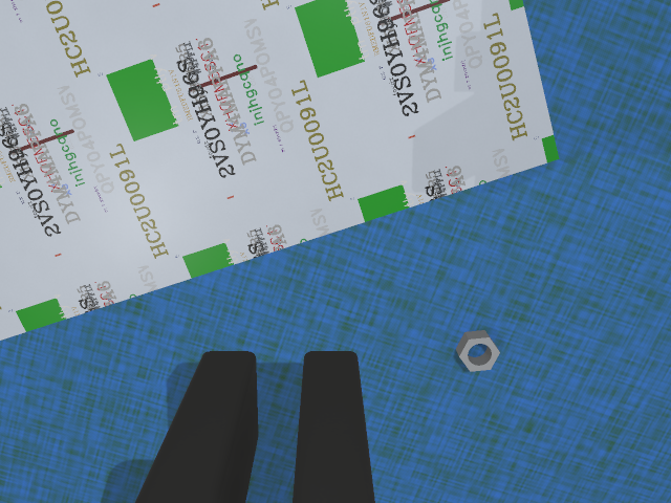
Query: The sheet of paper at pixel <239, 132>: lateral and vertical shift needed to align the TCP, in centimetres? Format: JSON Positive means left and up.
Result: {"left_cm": 2.6, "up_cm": 4.9}
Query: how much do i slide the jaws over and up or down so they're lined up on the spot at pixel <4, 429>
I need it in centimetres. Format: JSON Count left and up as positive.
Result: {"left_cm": 14.4, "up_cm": -9.1}
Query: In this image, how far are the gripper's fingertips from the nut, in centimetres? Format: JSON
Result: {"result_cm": 16.6}
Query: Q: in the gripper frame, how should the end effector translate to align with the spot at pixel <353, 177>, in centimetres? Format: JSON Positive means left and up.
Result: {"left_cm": -2.2, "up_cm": 3.0}
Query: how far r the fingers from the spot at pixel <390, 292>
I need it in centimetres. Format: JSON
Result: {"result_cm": 14.5}
